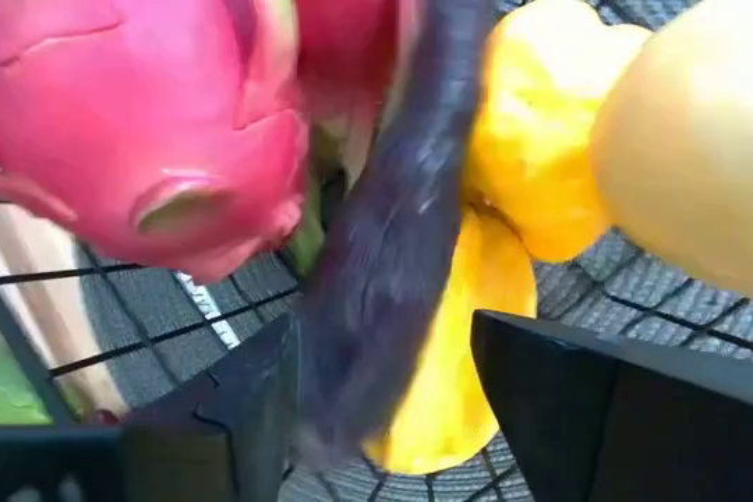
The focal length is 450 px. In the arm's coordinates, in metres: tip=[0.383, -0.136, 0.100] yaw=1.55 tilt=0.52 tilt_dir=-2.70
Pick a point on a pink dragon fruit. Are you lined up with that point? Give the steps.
Pink dragon fruit: pixel (131, 95)
Going straight down, the gripper lands at: (389, 329)
Error right in the image ~ -0.053 m
Error up in the image ~ 0.052 m
Image right, in the arm's axes = (cos(yaw), sin(yaw)) = (cos(1.55), sin(1.55)) = (0.021, 1.000)
Image up, in the arm's axes = (-sin(yaw), cos(yaw)) = (-1.000, 0.021)
Move = error right * image right + error up * image up = -0.053 * (0.021, 1.000) + 0.052 * (-1.000, 0.021) = (-0.053, -0.052) m
Goal = tip + move = (0.383, -0.136) + (-0.053, -0.052) = (0.330, -0.188) m
Length of the move = sqrt((-0.053)**2 + (-0.052)**2) = 0.074 m
Lined up (within 0.02 m)? 0.074 >= 0.02, so no
